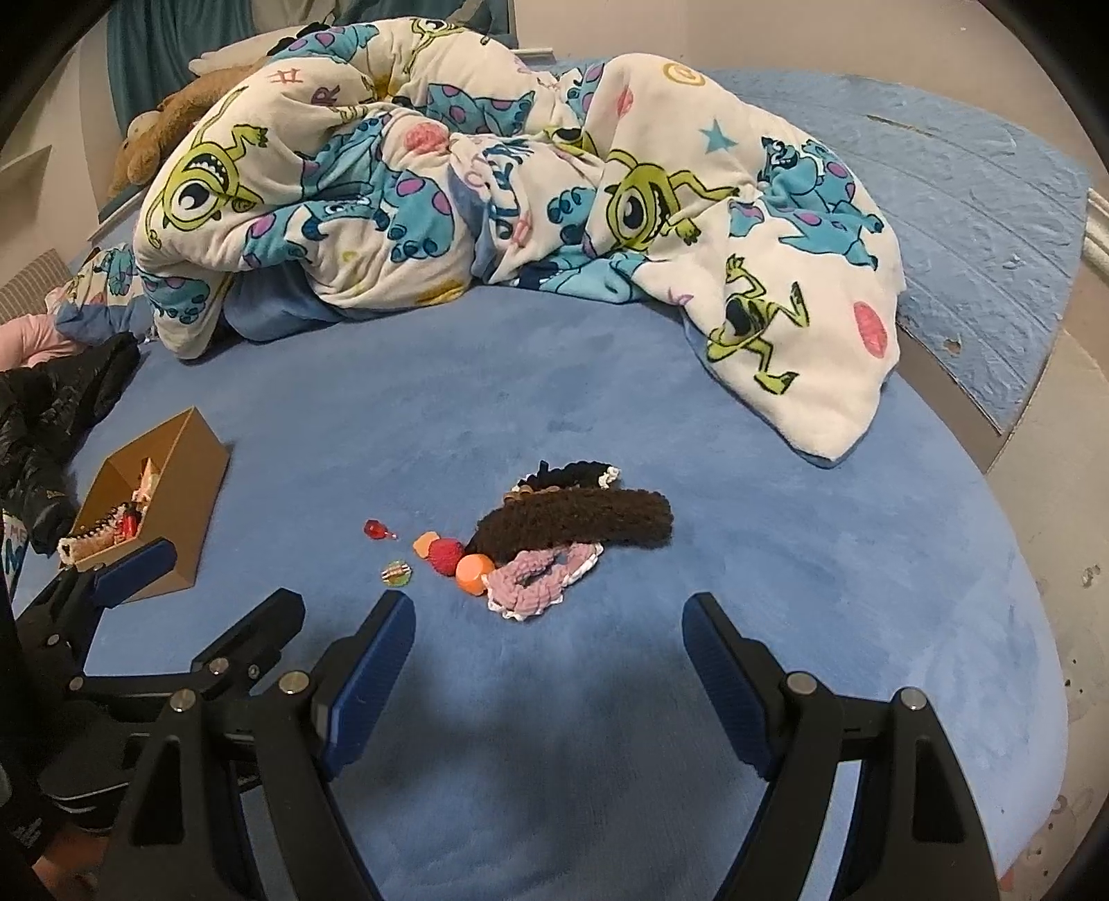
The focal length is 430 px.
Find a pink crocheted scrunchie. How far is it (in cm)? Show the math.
Position in the image: (541, 579)
Opposite edges: (526, 550), (562, 600)
Span in pixels = √((562 − 526)² + (600 − 550)²) = 62 px
Real span ≈ 3.8 cm
Distance = focal length × real span / span in pixels = 430 × 3.8 / 62 = 26.4 cm
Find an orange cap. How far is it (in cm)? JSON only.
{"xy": [473, 572], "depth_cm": 25.4}
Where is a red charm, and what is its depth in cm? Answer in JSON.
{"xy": [375, 529], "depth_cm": 29.7}
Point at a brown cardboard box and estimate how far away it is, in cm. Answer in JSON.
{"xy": [184, 486], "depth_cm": 30.0}
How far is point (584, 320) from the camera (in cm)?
46.8
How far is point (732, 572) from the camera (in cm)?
24.6
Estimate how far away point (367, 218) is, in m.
0.465
